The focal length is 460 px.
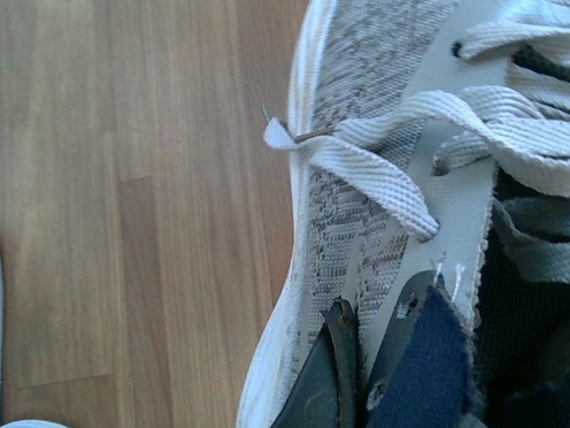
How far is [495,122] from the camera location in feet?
0.257

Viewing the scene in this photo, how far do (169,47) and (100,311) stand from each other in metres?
0.263

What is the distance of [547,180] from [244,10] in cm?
42.4

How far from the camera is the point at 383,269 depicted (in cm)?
8.7

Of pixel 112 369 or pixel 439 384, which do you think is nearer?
pixel 439 384

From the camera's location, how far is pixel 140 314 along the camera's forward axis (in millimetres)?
421

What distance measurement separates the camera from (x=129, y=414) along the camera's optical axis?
1.337 feet

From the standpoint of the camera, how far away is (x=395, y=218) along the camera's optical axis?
85mm

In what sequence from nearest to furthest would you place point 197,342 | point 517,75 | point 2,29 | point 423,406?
1. point 423,406
2. point 517,75
3. point 197,342
4. point 2,29

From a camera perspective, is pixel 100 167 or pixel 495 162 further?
pixel 100 167

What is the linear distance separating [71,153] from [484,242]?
47.2cm

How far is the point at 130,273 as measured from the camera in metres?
0.430

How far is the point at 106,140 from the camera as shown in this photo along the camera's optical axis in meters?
0.462

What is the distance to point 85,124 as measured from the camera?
47.2 cm

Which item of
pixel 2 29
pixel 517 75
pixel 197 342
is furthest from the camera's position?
pixel 2 29

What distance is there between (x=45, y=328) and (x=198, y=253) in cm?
16.8

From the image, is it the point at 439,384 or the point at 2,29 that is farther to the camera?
the point at 2,29

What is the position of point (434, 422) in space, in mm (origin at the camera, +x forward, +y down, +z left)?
(59, 27, -20)

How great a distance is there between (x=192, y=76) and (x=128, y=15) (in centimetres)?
10.9

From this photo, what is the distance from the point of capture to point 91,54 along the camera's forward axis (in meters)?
0.488

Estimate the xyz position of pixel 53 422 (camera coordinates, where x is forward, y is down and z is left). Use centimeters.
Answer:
(40.2, 17.9, 19.8)

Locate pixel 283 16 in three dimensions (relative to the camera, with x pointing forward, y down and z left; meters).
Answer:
(0.431, -0.185, 0.001)
